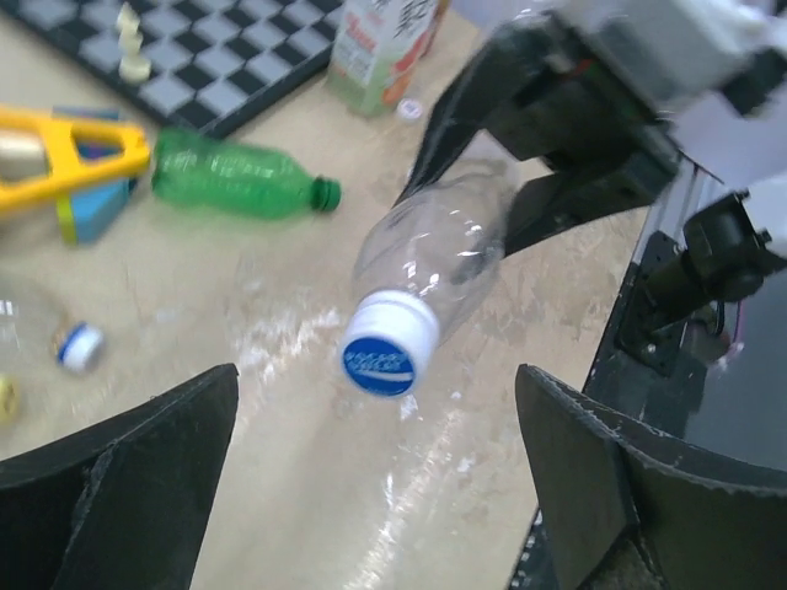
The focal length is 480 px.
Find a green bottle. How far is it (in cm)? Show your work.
Location: (244, 178)
Edge pixels: (155, 162), (340, 199)
Size in pixels = sqrt((340 - 155)^2 + (199 - 162)^2) = 189 px
Physical size ≈ 15.9 cm
Distance = focal length * physical size / size in pixels = 480 * 15.9 / 189 = 40.4 cm
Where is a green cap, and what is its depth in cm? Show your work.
Location: (326, 191)
Edge pixels: (322, 210), (329, 180)
Size in pixels = sqrt((329 - 322)^2 + (210 - 180)^2) = 31 px
Physical size ≈ 2.9 cm
Distance = focal length * physical size / size in pixels = 480 * 2.9 / 31 = 44.9 cm
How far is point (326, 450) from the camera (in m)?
0.374
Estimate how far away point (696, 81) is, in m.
0.132
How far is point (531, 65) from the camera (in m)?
0.179
